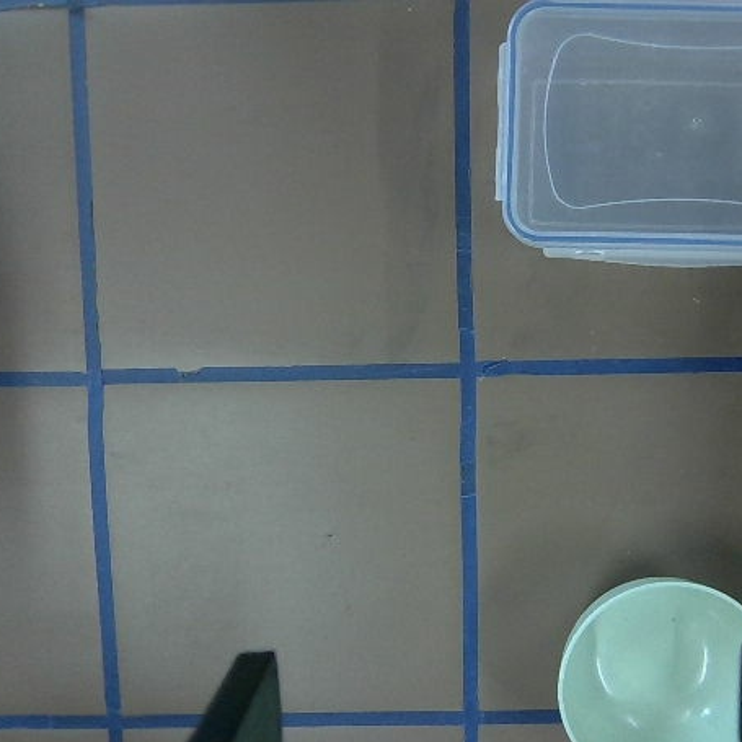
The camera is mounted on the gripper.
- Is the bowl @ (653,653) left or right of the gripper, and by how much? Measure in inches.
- Just about 4.8in right.
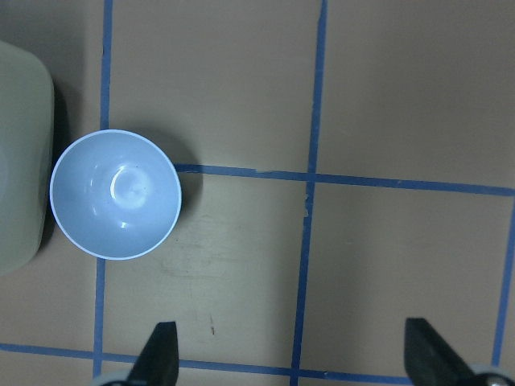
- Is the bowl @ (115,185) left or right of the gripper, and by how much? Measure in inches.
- Just about 7.2in left.
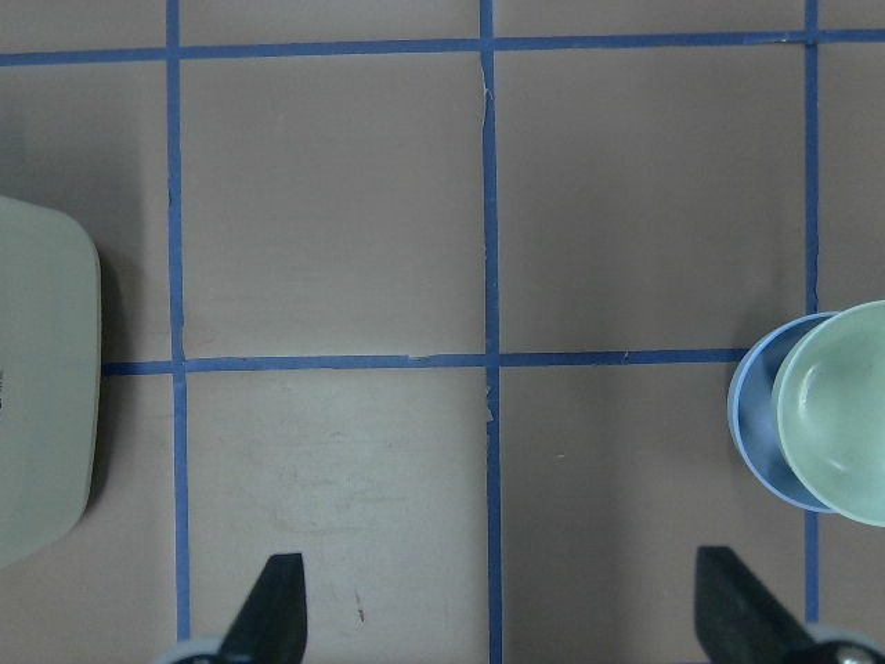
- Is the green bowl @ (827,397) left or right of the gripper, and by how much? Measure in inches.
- Just about 10.5in right.
